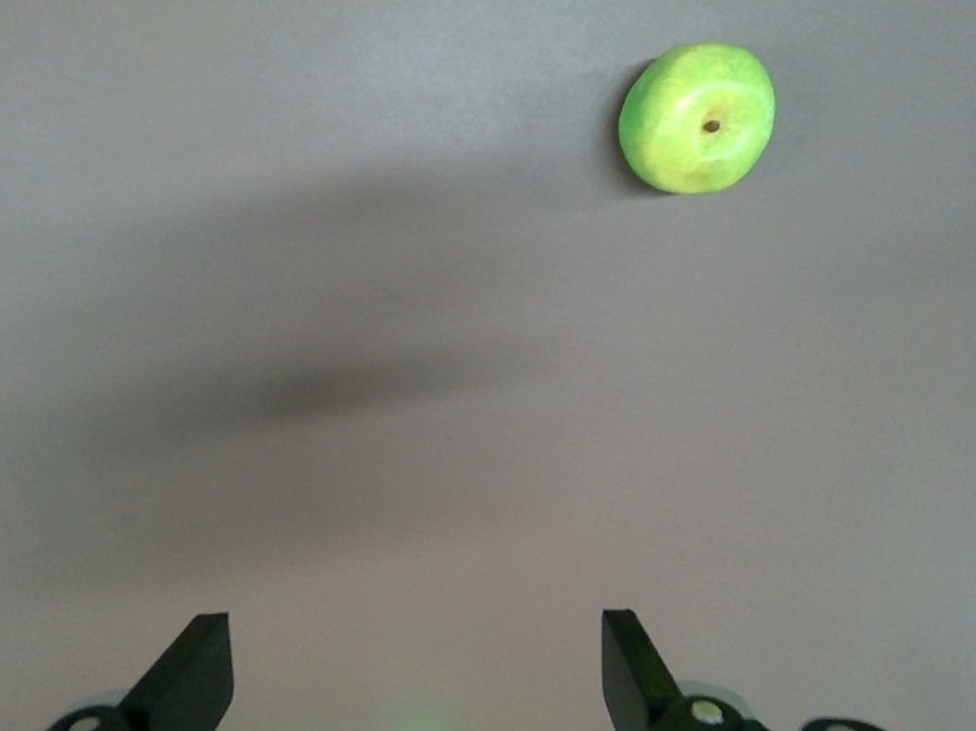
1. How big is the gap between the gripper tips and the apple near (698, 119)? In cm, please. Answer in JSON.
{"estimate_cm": 30.4}
